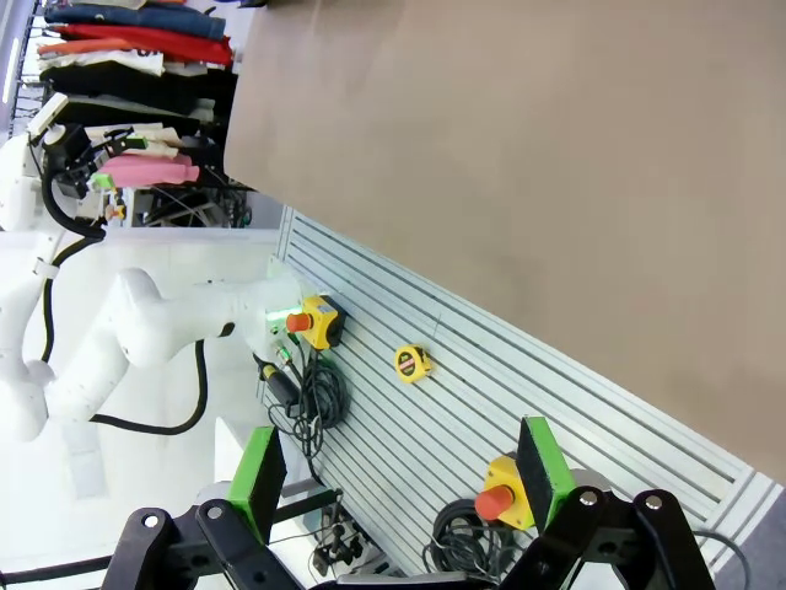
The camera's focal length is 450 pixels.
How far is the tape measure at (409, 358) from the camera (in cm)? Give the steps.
Actual span ≈ 5.6 cm
Opposite edges: (404, 347), (419, 378)
Span in pixels = √((419 - 404)² + (378 - 347)²) = 34 px
Distance = focal length × actual span / span in pixels = 450 × 5.6 / 34 = 74.1 cm
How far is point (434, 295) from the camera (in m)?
0.68
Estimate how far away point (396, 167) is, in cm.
52.9
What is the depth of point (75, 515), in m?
1.86
